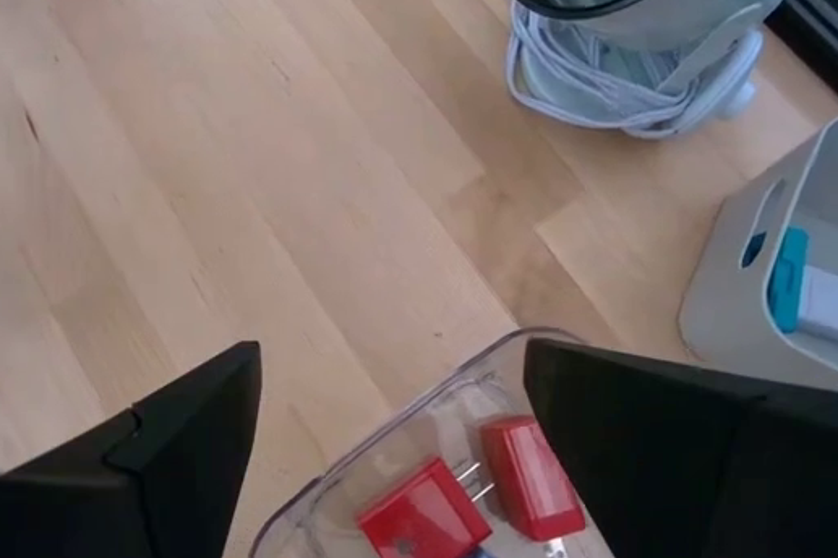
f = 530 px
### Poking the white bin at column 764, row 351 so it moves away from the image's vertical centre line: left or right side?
Left.

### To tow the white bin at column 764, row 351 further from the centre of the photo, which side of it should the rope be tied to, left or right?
Right.

